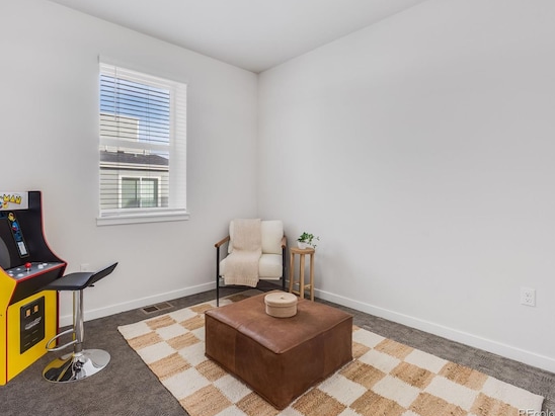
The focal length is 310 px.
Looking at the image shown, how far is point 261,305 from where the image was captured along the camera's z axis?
2245mm

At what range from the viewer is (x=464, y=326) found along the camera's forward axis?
2.53 m

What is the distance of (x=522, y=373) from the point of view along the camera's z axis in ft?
6.99

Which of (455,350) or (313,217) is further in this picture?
(313,217)

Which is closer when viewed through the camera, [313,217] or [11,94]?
[11,94]

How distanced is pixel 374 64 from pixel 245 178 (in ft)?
6.43

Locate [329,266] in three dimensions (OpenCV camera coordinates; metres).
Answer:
(0.55, 0.64, 3.39)

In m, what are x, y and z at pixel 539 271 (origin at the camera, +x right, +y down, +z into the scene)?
(1.76, 0.43, 2.21)

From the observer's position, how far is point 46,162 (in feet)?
8.13

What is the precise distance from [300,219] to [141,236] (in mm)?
1756

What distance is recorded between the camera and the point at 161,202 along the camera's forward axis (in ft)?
10.9

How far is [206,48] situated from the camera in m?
3.35

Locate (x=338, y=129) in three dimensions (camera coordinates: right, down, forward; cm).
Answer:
(63, -82, 326)

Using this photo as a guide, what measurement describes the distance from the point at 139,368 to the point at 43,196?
1617 millimetres

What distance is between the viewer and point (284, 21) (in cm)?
287

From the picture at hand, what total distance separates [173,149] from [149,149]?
0.90 feet

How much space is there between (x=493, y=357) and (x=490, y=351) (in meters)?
0.08

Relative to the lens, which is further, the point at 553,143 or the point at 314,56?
the point at 314,56

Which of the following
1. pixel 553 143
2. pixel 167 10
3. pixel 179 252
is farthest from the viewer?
pixel 179 252

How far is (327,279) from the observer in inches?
135

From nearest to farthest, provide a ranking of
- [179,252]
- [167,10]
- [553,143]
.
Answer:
[553,143], [167,10], [179,252]

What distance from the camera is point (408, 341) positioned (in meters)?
2.53

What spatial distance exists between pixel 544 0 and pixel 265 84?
2690 millimetres
